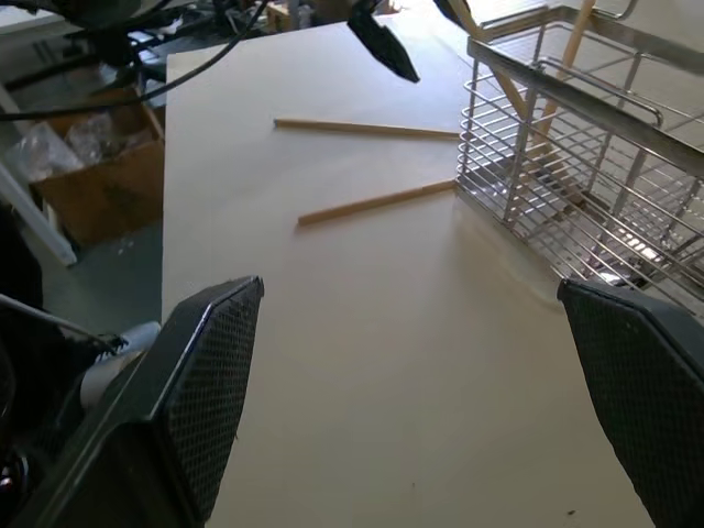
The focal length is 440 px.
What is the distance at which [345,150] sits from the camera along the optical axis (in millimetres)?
455

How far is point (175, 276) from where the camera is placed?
1.165 ft

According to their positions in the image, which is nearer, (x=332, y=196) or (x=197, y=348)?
(x=197, y=348)

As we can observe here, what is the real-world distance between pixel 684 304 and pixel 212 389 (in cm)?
30.7

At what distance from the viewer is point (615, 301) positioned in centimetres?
8.0

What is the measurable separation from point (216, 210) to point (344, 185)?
4.88 inches

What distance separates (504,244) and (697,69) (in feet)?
0.514

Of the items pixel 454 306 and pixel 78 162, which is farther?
pixel 78 162

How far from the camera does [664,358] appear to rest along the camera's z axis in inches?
2.60

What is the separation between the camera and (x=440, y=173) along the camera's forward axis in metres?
0.413

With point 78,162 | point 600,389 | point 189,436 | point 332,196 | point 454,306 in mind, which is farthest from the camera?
point 78,162

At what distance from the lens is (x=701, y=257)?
24.9cm

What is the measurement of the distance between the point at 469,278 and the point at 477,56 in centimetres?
15.1

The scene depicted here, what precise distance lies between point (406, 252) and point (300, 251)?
0.283 feet

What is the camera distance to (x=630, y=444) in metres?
0.075

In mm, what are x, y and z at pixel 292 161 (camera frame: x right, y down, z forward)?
(-56, -107, 451)

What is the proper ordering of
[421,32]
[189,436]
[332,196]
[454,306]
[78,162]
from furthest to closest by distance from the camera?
[78,162]
[421,32]
[332,196]
[454,306]
[189,436]

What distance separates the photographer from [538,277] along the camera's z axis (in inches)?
12.35

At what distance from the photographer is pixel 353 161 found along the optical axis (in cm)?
44.0

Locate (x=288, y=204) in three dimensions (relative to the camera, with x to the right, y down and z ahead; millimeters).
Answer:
(-53, -56, 404)

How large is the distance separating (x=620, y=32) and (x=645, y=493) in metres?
0.272

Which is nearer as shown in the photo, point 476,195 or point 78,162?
point 476,195

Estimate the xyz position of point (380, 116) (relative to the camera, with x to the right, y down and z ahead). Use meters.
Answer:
(0.039, -0.170, 0.495)
